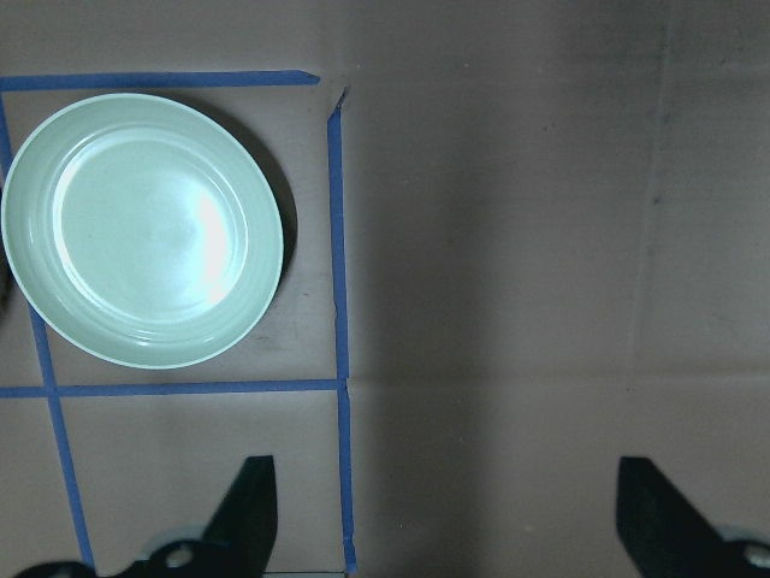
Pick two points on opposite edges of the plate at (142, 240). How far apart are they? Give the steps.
Actual size: about 20.1 cm
Edge pixels: (141, 95), (141, 367)
Size in pixels = 367 - 95 = 272 px
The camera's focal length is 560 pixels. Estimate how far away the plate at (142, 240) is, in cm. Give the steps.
Distance = focal length * actual size / size in pixels = 560 * 20.1 / 272 = 41.4 cm
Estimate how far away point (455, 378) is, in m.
0.47
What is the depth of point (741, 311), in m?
0.46
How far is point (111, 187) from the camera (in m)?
0.41
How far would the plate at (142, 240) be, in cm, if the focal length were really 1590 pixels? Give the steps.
Distance = focal length * actual size / size in pixels = 1590 * 20.1 / 272 = 117.5 cm
